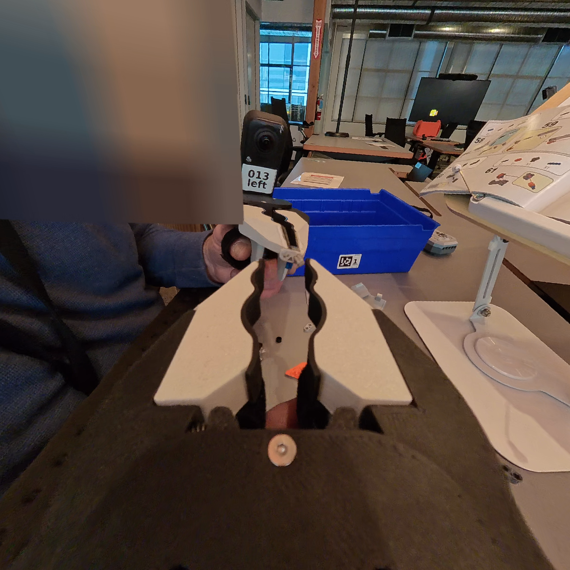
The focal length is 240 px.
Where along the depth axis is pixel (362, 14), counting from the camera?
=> Estimated at 189.2in.
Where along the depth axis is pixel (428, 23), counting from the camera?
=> Estimated at 188.8in.
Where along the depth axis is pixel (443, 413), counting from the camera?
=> Estimated at 2.4in.
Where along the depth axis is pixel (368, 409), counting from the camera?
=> Estimated at 2.5in.
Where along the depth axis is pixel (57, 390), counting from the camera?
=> Estimated at 8.3in.
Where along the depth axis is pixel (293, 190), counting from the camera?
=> Estimated at 20.7in.
